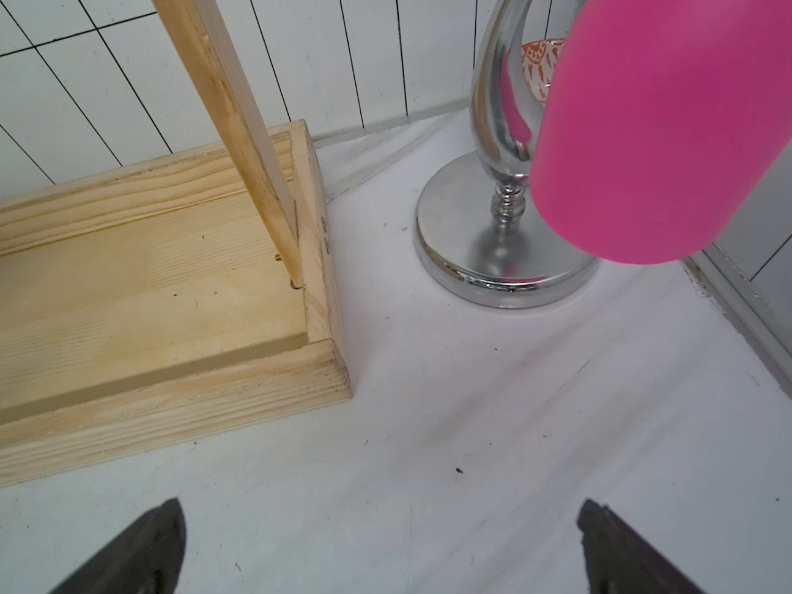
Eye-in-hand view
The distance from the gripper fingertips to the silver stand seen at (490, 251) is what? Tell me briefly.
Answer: About 0.237 m.
